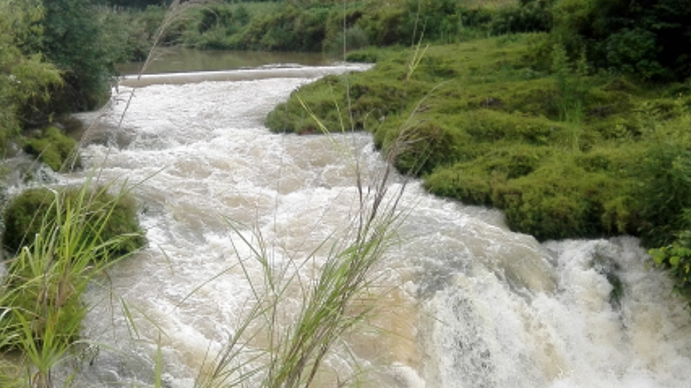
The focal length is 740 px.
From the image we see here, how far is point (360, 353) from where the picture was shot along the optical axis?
17.7ft

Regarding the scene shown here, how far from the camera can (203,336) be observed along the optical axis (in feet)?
17.3

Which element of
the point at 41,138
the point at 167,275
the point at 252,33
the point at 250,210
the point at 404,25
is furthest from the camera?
the point at 252,33

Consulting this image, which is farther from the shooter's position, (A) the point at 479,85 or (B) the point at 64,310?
(A) the point at 479,85

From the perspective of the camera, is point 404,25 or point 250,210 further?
point 404,25

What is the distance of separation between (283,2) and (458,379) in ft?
81.9

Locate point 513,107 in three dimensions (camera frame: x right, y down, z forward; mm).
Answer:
(2330, -1192, 10415)

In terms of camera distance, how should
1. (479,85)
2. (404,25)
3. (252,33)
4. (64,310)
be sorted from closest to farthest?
1. (64,310)
2. (479,85)
3. (404,25)
4. (252,33)

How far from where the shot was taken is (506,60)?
1300 centimetres

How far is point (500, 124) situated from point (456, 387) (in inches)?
194

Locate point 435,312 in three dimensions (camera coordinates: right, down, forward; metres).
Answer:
(0.72, 0.94, 5.89)

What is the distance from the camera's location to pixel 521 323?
6.06 metres

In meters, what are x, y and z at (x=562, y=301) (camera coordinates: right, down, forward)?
(1.86, 0.92, 6.40)

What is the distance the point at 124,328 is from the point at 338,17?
17.5 m

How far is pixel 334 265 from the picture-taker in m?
1.90

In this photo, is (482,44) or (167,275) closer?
(167,275)

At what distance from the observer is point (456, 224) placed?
23.8 feet

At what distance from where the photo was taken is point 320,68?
18.4 meters

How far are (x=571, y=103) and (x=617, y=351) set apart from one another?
4743 millimetres

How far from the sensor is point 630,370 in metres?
5.83

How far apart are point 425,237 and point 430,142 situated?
2323 mm

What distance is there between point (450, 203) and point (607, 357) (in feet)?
8.10

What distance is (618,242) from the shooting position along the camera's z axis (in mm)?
6886
